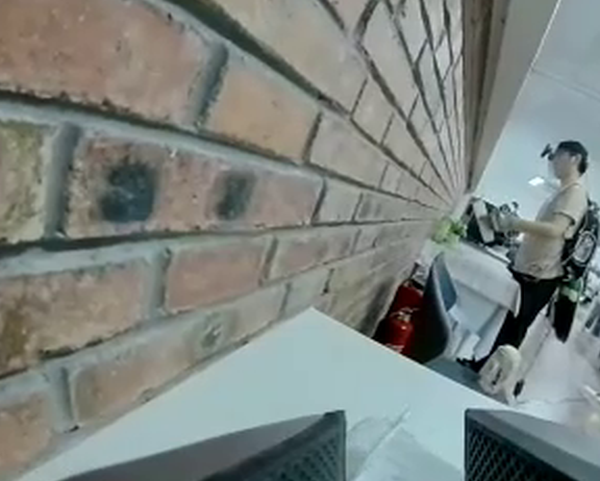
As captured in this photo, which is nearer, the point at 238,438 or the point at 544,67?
the point at 238,438

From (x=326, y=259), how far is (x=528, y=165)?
15.767ft

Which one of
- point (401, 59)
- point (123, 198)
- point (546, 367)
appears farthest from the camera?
point (546, 367)

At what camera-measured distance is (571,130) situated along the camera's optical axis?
3363mm

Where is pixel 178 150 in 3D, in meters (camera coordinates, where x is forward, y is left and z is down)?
(0.172, 0.066, -0.047)

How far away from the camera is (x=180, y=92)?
0.156 meters

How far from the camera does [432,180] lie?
97.4 cm

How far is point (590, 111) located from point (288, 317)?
190.22 inches

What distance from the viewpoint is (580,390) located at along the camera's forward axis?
2020 millimetres

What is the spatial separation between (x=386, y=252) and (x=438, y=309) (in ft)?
0.685

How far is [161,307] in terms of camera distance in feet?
0.681

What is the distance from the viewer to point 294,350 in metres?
0.344

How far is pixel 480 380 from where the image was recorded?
3.198ft

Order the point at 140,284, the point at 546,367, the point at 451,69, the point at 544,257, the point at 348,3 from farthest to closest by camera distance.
the point at 546,367 → the point at 544,257 → the point at 451,69 → the point at 348,3 → the point at 140,284

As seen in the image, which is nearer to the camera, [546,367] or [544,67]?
[546,367]

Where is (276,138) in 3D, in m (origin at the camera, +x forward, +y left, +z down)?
(0.237, 0.019, -0.075)

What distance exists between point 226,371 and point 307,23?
285 mm

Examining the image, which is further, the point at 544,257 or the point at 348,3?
the point at 544,257

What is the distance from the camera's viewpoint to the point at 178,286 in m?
0.215

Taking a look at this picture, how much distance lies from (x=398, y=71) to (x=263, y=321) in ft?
1.112

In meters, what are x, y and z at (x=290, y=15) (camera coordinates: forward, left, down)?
(0.185, 0.013, -0.142)

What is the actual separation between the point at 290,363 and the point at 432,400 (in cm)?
16.9

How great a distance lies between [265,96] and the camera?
0.207 metres
